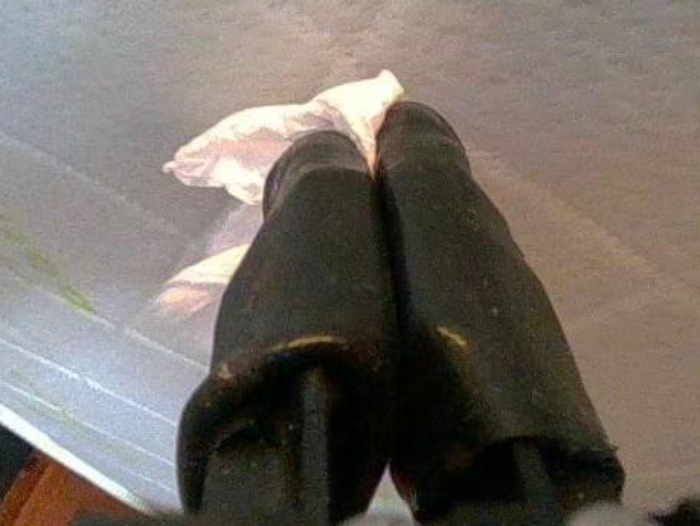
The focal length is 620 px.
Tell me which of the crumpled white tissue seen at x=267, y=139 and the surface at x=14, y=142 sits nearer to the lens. crumpled white tissue seen at x=267, y=139
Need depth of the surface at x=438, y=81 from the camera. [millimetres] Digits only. 112
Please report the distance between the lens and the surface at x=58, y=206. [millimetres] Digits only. 192
